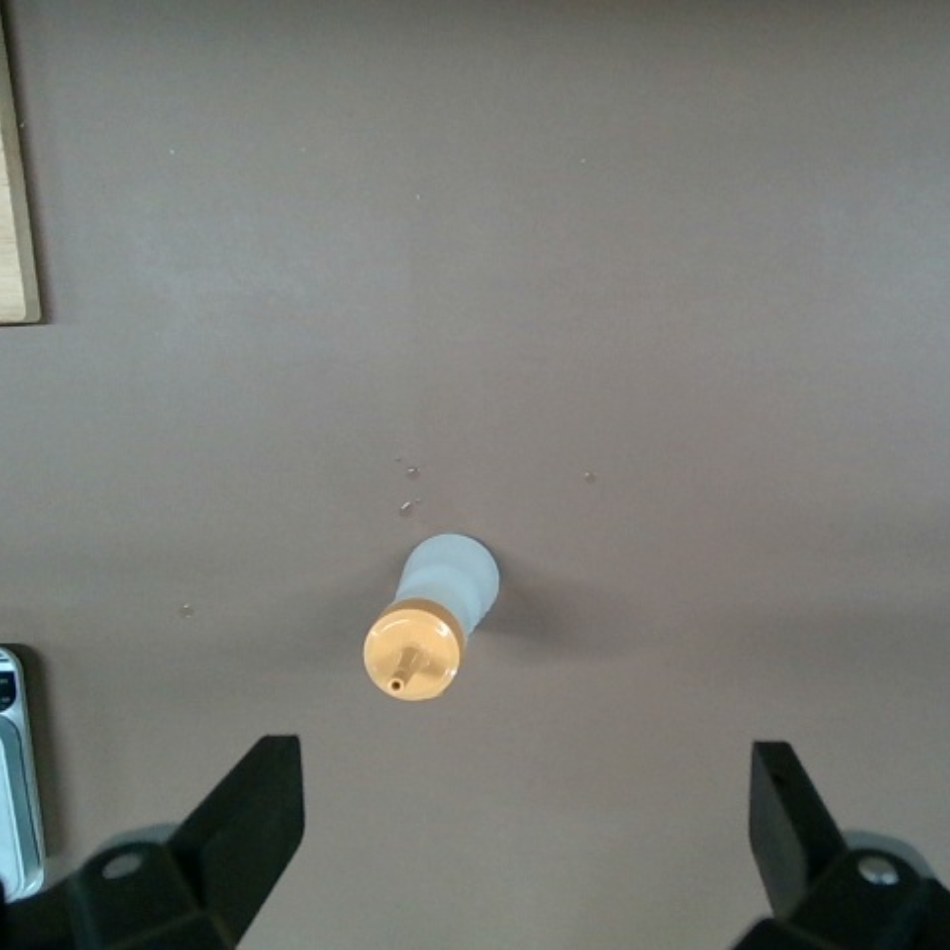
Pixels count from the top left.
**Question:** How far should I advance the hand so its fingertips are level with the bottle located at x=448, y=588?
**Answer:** 0.295 m

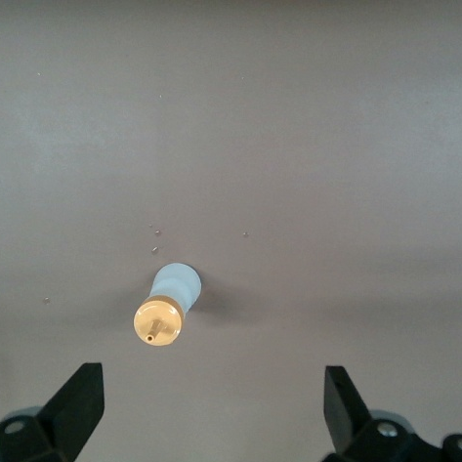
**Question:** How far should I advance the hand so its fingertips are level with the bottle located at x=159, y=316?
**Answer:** 0.241 m

